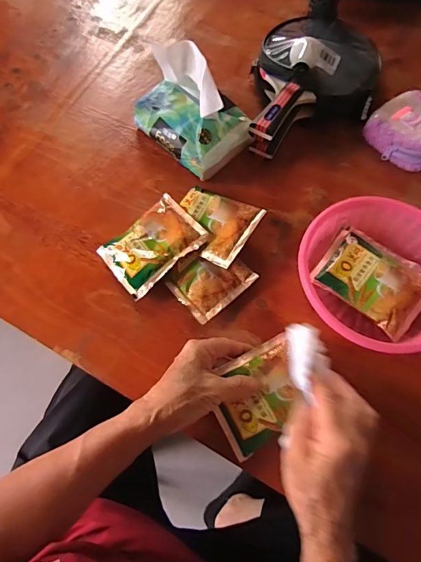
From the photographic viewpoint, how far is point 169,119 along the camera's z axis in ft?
1.631

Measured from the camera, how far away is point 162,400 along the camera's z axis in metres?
0.349

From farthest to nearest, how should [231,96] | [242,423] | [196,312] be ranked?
[231,96], [196,312], [242,423]

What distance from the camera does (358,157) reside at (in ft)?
1.767

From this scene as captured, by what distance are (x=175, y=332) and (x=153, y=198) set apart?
0.179m

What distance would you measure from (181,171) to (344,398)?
33.9 cm

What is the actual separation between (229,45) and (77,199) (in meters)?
0.349

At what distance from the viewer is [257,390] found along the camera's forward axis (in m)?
0.404

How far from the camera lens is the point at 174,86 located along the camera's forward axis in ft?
1.581

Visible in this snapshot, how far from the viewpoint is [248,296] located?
0.464 metres

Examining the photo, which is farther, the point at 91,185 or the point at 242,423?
the point at 91,185

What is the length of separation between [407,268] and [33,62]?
0.614 metres

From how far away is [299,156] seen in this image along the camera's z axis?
0.532 m

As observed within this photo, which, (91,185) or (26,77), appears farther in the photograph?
(26,77)

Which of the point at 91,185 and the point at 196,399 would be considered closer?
the point at 196,399

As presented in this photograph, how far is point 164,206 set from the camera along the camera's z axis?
0.476 meters

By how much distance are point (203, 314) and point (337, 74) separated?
1.192 feet

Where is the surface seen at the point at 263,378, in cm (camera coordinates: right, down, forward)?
(5.2, 9.9, 41.1)

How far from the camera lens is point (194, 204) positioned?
476mm

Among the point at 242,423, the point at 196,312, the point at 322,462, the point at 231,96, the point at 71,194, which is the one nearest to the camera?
the point at 322,462

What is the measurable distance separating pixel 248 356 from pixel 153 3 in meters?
0.606

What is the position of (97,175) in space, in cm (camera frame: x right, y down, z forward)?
(-15.6, -14.5, 51.4)

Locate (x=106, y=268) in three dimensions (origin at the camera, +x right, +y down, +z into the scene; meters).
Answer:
(-0.128, -0.017, 0.466)
